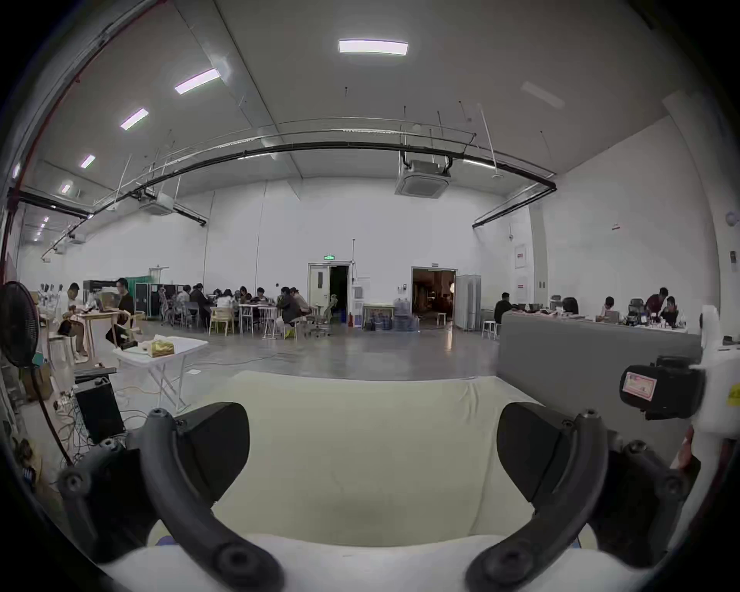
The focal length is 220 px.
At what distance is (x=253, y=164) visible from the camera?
18.872 feet

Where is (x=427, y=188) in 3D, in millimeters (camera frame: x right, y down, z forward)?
(1190, -2279, 4152)

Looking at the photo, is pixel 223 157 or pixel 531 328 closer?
pixel 531 328

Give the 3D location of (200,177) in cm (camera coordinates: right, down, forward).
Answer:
(-630.4, -445.7, 574.5)

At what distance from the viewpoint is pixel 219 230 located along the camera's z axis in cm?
693.7

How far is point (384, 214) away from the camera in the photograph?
7285mm

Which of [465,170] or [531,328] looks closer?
[531,328]

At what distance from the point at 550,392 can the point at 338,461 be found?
116.1 cm

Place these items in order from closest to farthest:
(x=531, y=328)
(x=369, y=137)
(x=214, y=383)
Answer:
(x=531, y=328) < (x=214, y=383) < (x=369, y=137)

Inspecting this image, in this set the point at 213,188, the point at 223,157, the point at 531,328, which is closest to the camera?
the point at 531,328

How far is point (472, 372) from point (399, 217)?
5848 millimetres

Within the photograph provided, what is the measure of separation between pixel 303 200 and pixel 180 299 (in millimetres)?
5206

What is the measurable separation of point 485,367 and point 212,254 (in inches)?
364.75

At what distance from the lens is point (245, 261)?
23.149 feet

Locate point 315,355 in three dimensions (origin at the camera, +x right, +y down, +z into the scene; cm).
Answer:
(-102.9, 108.4, 390.0)

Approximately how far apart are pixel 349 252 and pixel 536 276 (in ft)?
21.855

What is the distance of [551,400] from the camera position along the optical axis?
86.1cm

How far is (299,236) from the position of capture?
23.468 feet

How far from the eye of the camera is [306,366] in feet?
10.666

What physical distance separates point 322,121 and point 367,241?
13.405 ft

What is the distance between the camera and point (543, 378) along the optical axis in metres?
0.972

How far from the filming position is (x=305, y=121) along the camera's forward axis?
410.1 centimetres
